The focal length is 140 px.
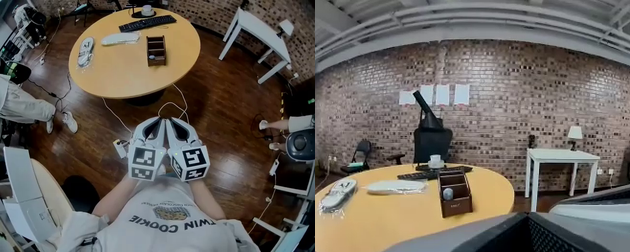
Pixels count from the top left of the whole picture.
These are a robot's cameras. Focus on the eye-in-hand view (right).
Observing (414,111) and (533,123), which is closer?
(533,123)

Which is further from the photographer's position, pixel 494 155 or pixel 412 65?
pixel 412 65

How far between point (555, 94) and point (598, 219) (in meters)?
2.253

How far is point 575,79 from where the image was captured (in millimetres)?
1840

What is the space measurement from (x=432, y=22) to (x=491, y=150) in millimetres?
2108

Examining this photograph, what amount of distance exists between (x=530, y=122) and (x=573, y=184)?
120.8 centimetres

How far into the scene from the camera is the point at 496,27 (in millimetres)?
2125

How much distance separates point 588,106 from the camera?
5.845ft

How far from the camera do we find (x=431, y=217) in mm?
451

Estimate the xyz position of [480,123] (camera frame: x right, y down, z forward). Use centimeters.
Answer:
(10.8, -2.9, 214.4)

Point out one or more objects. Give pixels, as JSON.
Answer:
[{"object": "table", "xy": [363, 226]}]

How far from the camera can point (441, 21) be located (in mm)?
2026

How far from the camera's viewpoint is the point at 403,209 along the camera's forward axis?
502mm

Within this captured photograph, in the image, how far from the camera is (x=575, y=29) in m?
1.530

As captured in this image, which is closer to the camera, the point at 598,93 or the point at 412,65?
the point at 598,93

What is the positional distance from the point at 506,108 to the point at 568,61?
128.4 cm

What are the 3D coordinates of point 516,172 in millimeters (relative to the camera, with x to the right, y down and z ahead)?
(629, 704, 2010)

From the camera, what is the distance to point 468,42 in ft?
7.278
